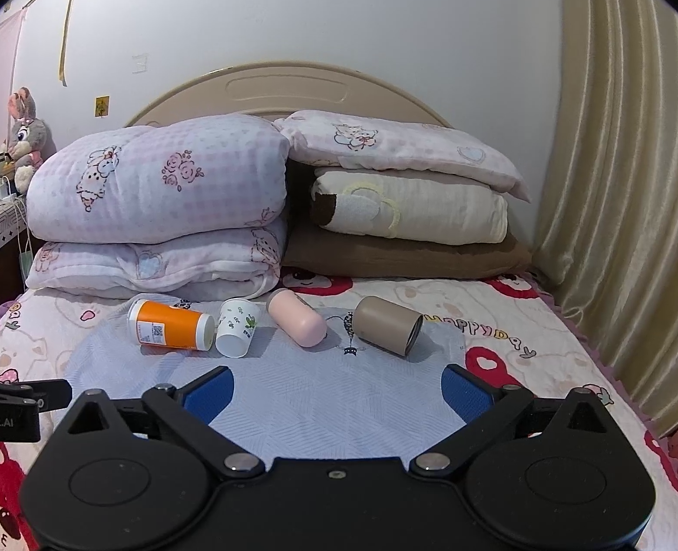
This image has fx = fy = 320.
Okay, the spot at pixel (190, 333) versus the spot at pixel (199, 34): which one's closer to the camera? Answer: spot at pixel (190, 333)
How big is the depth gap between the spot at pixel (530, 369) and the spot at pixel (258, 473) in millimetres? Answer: 484
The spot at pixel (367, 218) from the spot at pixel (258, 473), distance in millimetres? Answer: 671
